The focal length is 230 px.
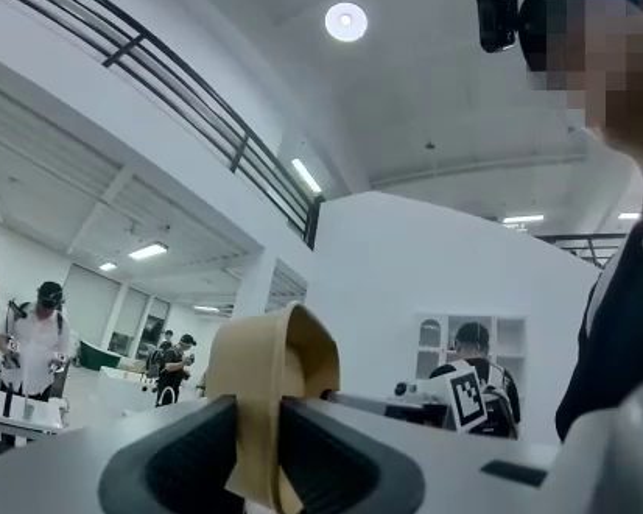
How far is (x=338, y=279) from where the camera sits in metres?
2.969

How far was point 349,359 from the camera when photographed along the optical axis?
2.380m

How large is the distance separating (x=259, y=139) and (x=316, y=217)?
149.7cm

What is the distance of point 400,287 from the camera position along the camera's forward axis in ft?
8.378

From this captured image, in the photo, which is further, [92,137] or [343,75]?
[343,75]

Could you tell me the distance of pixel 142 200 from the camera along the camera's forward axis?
2158mm

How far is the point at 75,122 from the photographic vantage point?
93.4 centimetres

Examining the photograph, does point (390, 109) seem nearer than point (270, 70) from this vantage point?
No

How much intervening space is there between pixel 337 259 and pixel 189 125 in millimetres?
2292

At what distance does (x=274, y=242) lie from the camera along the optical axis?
2576 millimetres

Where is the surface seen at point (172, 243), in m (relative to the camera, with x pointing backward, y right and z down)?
(-3.143, -2.260, -0.258)

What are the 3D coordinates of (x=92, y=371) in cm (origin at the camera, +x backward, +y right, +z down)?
(-345.1, -529.4, 267.8)

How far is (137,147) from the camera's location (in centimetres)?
125.7

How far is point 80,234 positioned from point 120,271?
1.969 metres

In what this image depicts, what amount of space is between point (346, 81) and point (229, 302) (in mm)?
5147

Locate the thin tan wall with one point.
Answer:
[273,374]

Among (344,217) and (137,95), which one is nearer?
(137,95)

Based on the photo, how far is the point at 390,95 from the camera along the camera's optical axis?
3977 mm
